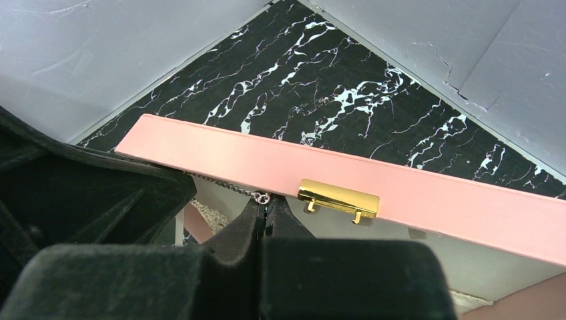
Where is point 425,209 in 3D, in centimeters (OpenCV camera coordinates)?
(5.5, 1.8, 11.2)

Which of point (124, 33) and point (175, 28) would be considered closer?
point (124, 33)

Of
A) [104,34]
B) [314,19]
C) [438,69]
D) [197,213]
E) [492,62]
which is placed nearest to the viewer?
[197,213]

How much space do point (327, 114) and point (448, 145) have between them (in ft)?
0.542

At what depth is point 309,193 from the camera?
4.61 inches

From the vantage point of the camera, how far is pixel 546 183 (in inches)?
13.39

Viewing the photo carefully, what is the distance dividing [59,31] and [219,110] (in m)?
0.243

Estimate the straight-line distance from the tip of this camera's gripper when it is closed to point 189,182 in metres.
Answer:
0.043

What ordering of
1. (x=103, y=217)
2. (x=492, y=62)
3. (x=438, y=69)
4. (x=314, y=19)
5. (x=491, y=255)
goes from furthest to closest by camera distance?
1. (x=314, y=19)
2. (x=438, y=69)
3. (x=492, y=62)
4. (x=491, y=255)
5. (x=103, y=217)

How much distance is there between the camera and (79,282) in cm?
3.1

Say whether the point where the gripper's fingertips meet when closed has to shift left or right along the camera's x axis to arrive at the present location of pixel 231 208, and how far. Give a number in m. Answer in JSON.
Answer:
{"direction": "left", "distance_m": 0.028}

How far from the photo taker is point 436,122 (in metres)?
0.392

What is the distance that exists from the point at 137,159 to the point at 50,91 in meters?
0.437

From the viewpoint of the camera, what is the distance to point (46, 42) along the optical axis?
0.400 meters

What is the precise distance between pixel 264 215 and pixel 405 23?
0.401 m

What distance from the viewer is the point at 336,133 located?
406mm

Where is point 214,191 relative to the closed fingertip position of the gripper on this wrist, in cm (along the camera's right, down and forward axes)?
(-3.6, 0.1, 3.5)

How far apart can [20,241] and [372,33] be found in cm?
48.8

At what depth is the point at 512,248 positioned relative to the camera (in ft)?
0.334

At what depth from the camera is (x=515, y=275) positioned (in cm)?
15.9

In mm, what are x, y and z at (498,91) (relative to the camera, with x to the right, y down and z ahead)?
(263, -88, 349)

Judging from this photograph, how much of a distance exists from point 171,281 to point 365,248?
22 mm

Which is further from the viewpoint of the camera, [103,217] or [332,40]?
[332,40]

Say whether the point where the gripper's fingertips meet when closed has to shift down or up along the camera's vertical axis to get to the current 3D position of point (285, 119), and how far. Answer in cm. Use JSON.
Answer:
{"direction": "up", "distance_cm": 8.2}

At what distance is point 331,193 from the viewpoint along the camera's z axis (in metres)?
0.115

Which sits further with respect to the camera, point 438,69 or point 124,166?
point 438,69

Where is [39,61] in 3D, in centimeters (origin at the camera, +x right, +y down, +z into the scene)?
(-35.0, -14.6, 41.0)
